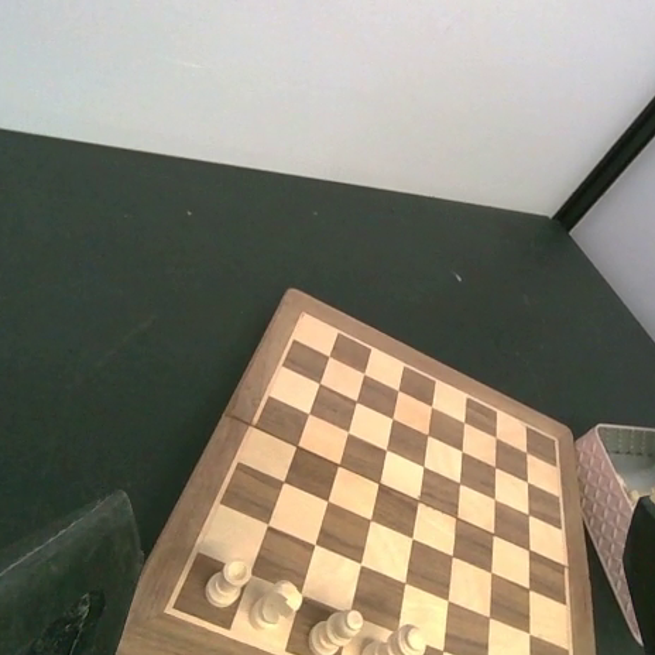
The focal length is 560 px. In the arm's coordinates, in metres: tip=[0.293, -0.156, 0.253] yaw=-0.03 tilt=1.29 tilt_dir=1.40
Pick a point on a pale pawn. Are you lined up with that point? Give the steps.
Pale pawn: pixel (226, 585)
Going straight down, the gripper lands: below the image
Error right in the image ≈ 0.011 m
Error up in the image ≈ 0.066 m
Image right, in the arm's axes = (cos(yaw), sin(yaw)) = (cos(-0.03), sin(-0.03)) = (1.000, -0.030)
Image up, in the arm's axes = (-sin(yaw), cos(yaw)) = (0.030, 1.000)
Move = error right × image right + error up × image up = 0.011 × (1.000, -0.030) + 0.066 × (0.030, 1.000) = (0.013, 0.066) m
Goal = tip + move = (0.293, -0.156) + (0.013, 0.066) = (0.306, -0.090) m
Length of the move = √(0.013² + 0.066²) = 0.067 m
Lined up (within 0.02 m)? 0.067 ≥ 0.02, so no
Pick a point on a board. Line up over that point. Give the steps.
Board: pixel (373, 480)
Going straight down, the gripper lands: below the image
Error right in the image ≈ 0.093 m
Error up in the image ≈ 0.157 m
Image right, in the arm's axes = (cos(yaw), sin(yaw)) = (cos(-0.03), sin(-0.03)) = (1.000, -0.030)
Image up, in the arm's axes = (-sin(yaw), cos(yaw)) = (0.030, 1.000)
Move = error right × image right + error up × image up = 0.093 × (1.000, -0.030) + 0.157 × (0.030, 1.000) = (0.098, 0.154) m
Goal = tip + move = (0.293, -0.156) + (0.098, 0.154) = (0.391, -0.002) m
Length of the move = √(0.098² + 0.154²) = 0.183 m
Lined up before moving (within 0.02 m)? 0.183 ≥ 0.02, so no
